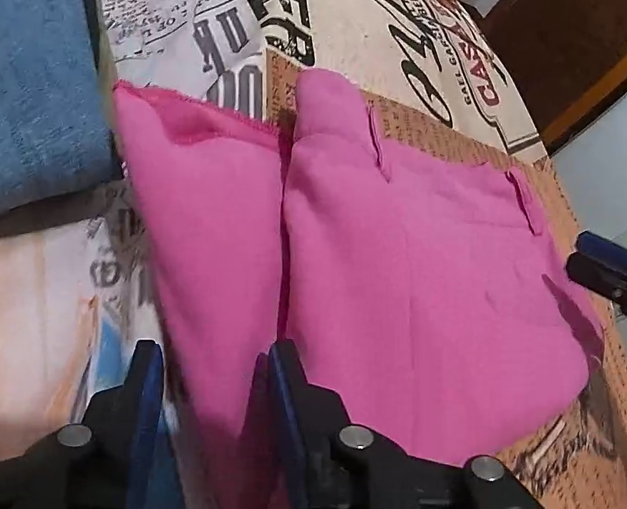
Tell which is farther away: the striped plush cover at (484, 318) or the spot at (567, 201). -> No striped plush cover in view
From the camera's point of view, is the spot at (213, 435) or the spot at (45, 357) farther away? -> spot at (45, 357)
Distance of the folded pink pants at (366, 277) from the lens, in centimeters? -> 14.3
